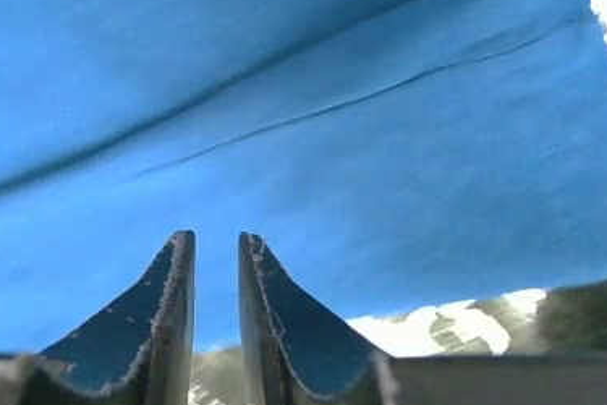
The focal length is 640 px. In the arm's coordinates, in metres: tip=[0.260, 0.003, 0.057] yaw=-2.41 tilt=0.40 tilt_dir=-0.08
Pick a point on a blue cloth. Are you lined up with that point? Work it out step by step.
Blue cloth: at (65, 18)
Going straight down, the gripper lands at: (260, 144)
Gap right in the image ≈ -0.056 m
Gap up in the image ≈ 0.034 m
Image right, in the arm's axes = (cos(yaw), sin(yaw)) = (cos(-2.41), sin(-2.41)) = (-0.744, -0.668)
Image up, in the arm's axes = (-sin(yaw), cos(yaw)) = (0.668, -0.744)
Move = gap right * image right + gap up * image up = -0.056 * (-0.744, -0.668) + 0.034 * (0.668, -0.744) = (0.064, 0.012) m
Goal = tip + move = (0.260, 0.003) + (0.064, 0.012) = (0.324, 0.015) m
Length of the move = sqrt(0.064^2 + 0.012^2) = 0.065 m
Lined up (within 0.02 m)? 0.065 >= 0.02, so no
